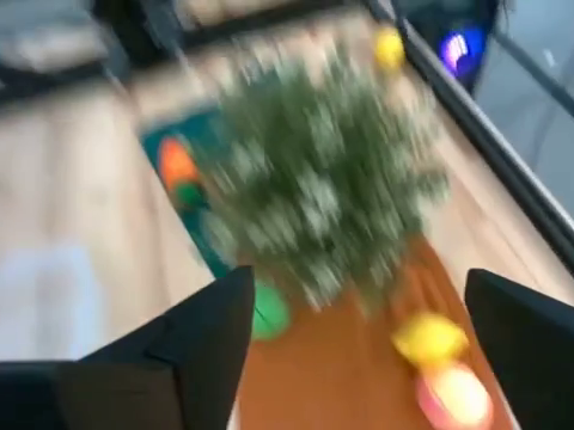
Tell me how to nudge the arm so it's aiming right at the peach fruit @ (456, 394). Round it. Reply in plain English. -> 10 cm to the right and 18 cm down, then it's aligned.
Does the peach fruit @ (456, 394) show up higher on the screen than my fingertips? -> No.
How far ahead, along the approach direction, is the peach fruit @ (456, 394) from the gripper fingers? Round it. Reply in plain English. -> I'd say 14 cm.
